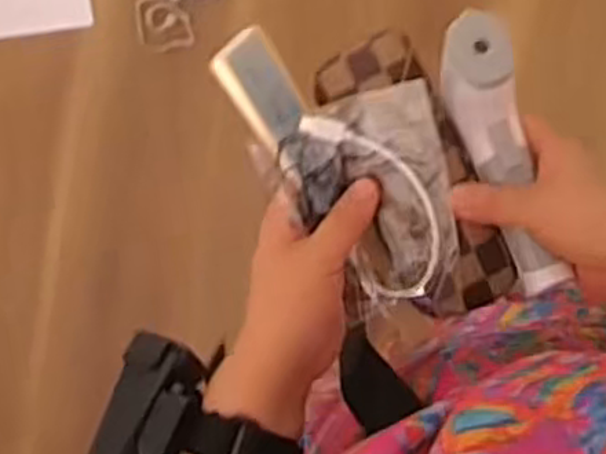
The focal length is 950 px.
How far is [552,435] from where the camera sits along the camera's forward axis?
0.37 m

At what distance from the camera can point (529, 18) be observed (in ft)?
4.64

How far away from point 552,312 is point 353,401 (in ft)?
0.52

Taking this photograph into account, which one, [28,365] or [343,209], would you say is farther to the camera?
[28,365]

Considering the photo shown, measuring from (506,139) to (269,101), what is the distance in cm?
12.3

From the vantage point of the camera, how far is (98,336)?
1.39m

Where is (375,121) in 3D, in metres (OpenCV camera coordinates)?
(0.037, -0.053, 0.481)

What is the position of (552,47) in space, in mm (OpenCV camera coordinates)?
(381, -274, 1420)

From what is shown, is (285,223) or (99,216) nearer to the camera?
(285,223)

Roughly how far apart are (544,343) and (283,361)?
160 millimetres

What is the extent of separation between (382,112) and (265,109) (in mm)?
59

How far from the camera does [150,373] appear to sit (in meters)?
0.48

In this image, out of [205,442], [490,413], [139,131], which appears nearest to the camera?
[490,413]

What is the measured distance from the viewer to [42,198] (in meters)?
1.38

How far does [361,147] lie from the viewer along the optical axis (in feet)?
1.59

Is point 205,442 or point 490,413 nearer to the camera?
point 490,413

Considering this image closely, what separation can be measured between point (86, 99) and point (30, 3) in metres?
0.16

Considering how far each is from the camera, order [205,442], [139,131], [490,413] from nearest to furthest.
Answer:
[490,413]
[205,442]
[139,131]

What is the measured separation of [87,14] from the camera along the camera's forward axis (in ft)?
4.58

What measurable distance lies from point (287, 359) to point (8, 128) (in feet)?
3.33

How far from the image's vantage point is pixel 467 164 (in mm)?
498

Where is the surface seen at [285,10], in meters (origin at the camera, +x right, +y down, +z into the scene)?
(-0.024, -0.312, 1.372)

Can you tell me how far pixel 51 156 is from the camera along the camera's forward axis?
54.21 inches
